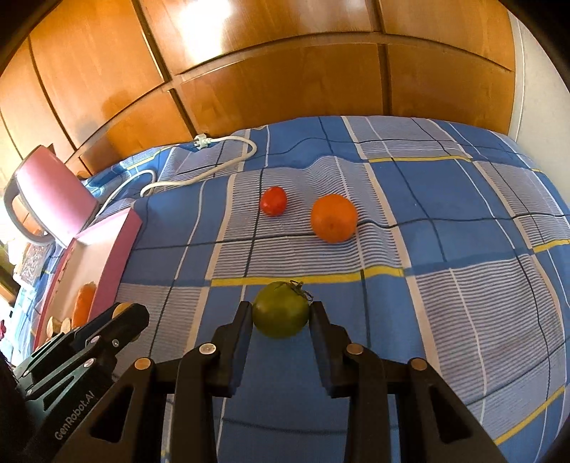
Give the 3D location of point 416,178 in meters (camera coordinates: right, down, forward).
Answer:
(0.154, -0.079, 0.203)

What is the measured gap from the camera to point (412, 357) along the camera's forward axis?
107 millimetres

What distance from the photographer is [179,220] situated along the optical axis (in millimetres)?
252

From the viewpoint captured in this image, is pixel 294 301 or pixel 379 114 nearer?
pixel 294 301

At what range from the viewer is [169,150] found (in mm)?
374

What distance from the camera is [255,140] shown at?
330 millimetres

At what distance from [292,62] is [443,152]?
280 mm

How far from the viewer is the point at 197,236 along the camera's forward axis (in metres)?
0.23

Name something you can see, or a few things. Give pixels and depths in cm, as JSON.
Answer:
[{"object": "green tomato", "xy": [280, 309], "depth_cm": 10.7}, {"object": "orange", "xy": [334, 218], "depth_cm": 16.1}, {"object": "red tomato", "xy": [273, 201], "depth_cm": 20.5}]

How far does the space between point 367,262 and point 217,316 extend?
0.12 m

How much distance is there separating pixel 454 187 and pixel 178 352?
0.32 meters

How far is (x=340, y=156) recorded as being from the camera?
0.24 m

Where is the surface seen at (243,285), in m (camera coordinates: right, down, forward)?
(-0.029, 0.030, 0.175)

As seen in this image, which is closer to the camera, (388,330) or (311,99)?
(388,330)

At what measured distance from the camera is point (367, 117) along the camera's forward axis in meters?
0.30

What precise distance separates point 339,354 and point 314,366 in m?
0.06

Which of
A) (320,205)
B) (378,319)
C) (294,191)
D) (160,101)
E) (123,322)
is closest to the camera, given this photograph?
(123,322)

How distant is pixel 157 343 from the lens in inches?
6.14
